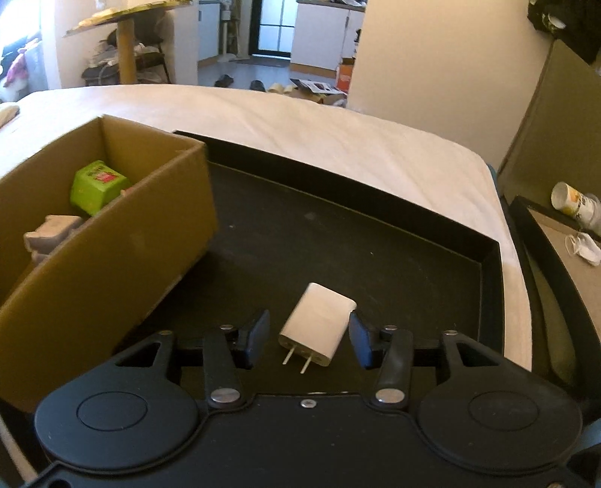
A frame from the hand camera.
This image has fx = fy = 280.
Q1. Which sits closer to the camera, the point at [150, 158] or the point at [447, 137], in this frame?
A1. the point at [150, 158]

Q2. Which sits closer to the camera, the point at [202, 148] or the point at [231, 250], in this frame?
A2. the point at [202, 148]

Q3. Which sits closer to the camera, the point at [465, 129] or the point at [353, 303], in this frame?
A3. the point at [353, 303]

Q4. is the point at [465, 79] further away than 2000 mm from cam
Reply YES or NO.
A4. NO

